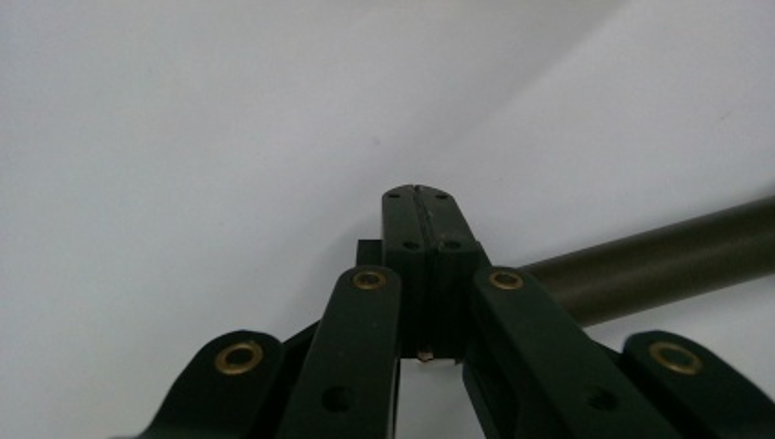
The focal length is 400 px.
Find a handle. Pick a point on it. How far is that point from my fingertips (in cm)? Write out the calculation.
Where the fingertips would meet: pixel (423, 226), depth ~ 11.2 cm
Handle: pixel (658, 262), depth ~ 10.2 cm
Ahead = object depth - fingertip depth = 10.2 - 11.2 = -1.0 cm
Right of the fingertips ~ 6.0 cm
Down from the fingertips ~ 0.9 cm
Distance = sqrt(ahead**2 + right**2 + down**2) = sqrt((-1.0)**2 + 6.0**2 + 0.9**2) = 6.1 cm
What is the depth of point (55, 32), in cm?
17.4
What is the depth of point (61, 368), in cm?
11.9
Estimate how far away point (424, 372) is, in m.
0.106
